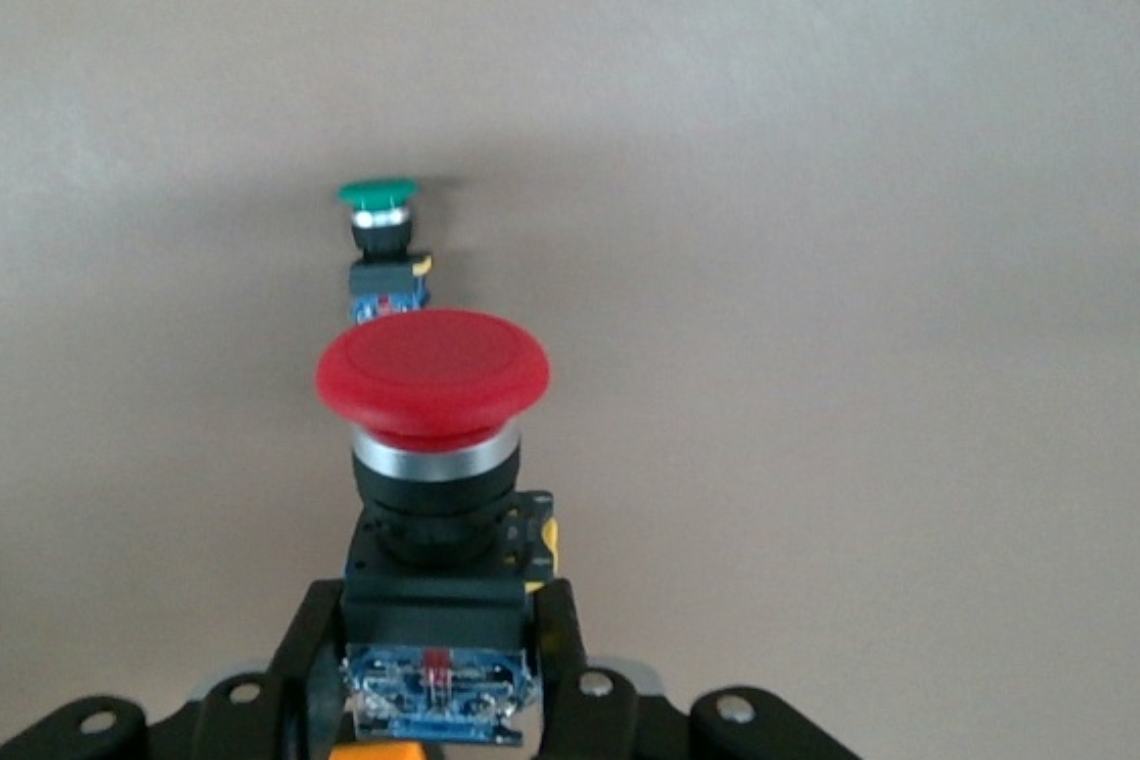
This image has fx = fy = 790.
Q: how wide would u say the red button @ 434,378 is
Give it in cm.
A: roughly 4.0 cm
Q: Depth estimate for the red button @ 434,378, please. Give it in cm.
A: Roughly 13.5 cm from the viewpoint.
